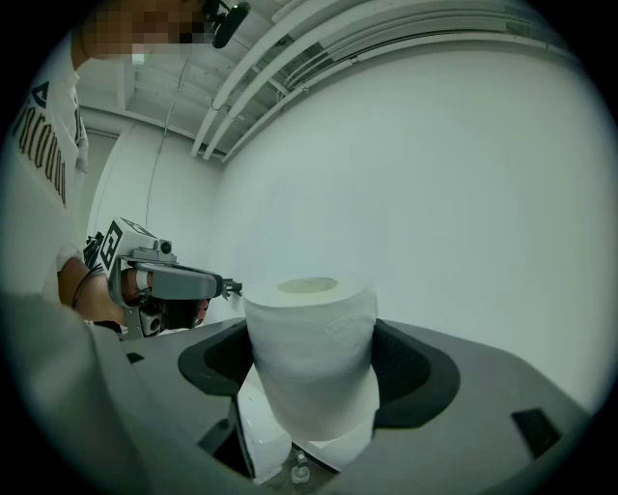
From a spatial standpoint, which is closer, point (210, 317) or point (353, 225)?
point (353, 225)

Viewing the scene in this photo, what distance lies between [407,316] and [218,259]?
1503 millimetres

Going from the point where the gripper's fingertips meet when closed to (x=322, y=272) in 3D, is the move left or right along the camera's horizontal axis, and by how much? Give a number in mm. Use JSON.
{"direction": "right", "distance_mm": 52}

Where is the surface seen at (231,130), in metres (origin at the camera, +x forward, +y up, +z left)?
(1.433, 1.489, 1.009)

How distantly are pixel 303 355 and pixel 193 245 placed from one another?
6.524 feet

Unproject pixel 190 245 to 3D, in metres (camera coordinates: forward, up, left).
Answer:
(1.456, 0.019, 1.426)

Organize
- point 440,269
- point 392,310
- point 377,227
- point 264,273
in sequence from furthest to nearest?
point 264,273 > point 377,227 > point 392,310 > point 440,269

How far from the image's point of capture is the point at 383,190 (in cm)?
44.2

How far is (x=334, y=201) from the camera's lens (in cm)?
55.8

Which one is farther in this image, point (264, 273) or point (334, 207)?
point (264, 273)

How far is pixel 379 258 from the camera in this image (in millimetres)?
425

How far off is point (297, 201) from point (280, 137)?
0.64m

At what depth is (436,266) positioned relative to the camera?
0.32 metres

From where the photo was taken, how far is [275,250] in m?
0.74

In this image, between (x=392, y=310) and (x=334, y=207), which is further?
(x=334, y=207)

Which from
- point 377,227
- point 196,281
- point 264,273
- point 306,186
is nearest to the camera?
point 196,281

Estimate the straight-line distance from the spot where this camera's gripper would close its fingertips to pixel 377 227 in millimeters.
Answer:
419

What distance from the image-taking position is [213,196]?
1689 mm

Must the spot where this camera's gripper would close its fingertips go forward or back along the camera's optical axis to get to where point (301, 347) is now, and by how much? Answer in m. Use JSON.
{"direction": "back", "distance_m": 0.037}

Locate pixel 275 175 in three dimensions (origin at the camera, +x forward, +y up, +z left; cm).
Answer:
(85.6, 45.0, 21.9)

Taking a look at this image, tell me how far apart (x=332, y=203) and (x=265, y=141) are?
1005 millimetres

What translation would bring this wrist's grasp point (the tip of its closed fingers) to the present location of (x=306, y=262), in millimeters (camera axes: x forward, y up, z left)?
(496, -13, 9)

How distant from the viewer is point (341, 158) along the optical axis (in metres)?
0.56

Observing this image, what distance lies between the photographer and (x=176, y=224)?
1.34 metres

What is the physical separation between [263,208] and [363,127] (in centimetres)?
70.4

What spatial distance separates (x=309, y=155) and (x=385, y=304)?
2.465 feet

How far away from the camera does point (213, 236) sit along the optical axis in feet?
4.87
